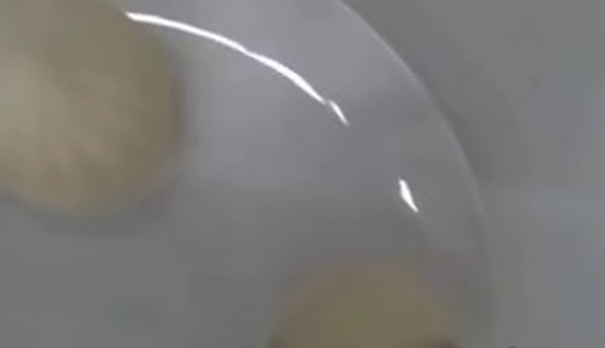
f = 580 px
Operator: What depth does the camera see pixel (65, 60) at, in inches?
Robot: 8.7 in
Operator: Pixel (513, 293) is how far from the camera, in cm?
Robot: 26.3 cm
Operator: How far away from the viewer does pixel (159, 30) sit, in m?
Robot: 0.240 m
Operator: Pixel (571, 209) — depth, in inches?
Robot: 10.9 in
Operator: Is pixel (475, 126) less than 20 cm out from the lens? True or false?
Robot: false
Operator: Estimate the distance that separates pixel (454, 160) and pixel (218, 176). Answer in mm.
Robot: 101 mm
